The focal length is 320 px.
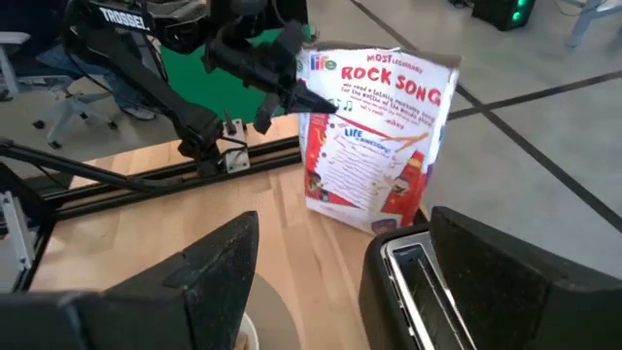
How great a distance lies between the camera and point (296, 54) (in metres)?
0.430

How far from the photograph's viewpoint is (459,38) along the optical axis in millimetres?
2907

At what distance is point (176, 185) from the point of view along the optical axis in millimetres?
696

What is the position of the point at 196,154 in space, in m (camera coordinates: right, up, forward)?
(-0.236, 0.039, 0.660)

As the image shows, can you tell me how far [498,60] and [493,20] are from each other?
2.316 feet

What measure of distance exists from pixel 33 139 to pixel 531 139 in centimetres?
348.0

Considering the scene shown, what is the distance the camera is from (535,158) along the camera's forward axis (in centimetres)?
180.5

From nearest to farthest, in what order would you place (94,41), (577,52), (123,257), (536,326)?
(536,326) → (94,41) → (123,257) → (577,52)

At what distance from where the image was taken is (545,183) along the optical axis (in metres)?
1.678

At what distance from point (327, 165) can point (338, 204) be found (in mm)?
81

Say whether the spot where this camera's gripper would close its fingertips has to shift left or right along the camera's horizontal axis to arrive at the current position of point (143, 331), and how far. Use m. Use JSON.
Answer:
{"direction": "left", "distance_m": 0.035}

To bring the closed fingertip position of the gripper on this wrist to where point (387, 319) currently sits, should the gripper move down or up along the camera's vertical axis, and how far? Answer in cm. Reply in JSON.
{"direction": "down", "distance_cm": 14.3}

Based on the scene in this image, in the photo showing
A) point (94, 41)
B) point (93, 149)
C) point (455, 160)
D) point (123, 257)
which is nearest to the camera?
point (94, 41)

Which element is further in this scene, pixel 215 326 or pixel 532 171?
pixel 532 171

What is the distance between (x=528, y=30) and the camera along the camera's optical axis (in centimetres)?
289.1

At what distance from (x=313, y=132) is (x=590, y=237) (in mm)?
1622

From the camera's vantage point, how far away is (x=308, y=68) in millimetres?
459

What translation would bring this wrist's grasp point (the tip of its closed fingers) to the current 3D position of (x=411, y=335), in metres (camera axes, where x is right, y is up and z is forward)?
(0.089, -0.140, 0.195)

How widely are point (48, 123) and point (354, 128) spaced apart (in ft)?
9.748

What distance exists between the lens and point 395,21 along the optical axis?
129.67 inches

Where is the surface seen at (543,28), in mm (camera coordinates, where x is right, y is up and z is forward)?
(2163, 1330, 2877)

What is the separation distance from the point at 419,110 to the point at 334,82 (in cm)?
12.6

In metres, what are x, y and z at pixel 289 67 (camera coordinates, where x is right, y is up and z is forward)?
(-0.029, 0.149, 0.447)

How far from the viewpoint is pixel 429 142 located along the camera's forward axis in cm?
41.0

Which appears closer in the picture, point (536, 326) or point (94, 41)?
point (536, 326)

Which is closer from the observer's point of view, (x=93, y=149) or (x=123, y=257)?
(x=123, y=257)

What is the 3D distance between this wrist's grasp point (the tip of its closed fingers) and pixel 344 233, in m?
0.494
